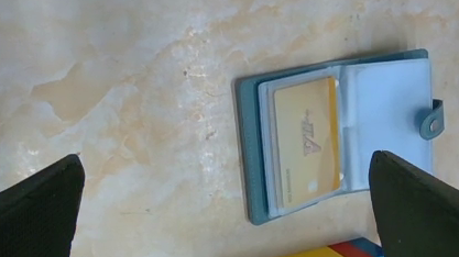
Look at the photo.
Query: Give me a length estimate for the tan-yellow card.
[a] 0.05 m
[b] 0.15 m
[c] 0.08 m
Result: [c]
